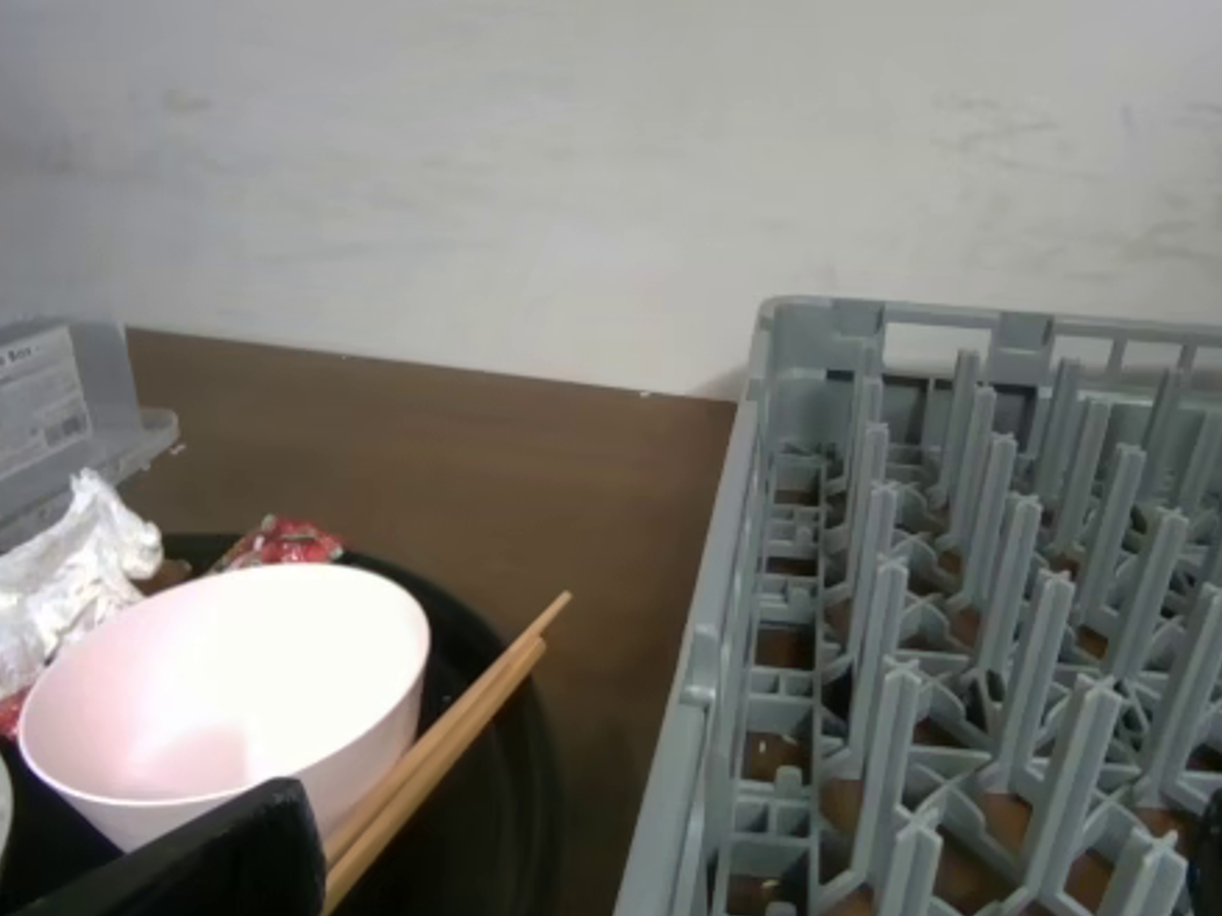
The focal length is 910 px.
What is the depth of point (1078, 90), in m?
0.52
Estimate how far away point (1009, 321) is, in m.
0.53
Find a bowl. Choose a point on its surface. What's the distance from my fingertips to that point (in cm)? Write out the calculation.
Where the fingertips would meet: pixel (741, 830), depth ≈ 9.5 cm
Bowl: pixel (226, 694), depth ≈ 33.4 cm
Forward = object depth − fingertip depth = 33.4 − 9.5 = 23.9 cm
Right of the fingertips ≈ -19.2 cm
Down from the fingertips ≈ 3.8 cm
Straight-line distance = √(forward² + right² + down²) = √(23.9² + (-19.2)² + 3.8²) = 30.9 cm
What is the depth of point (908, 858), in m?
0.20
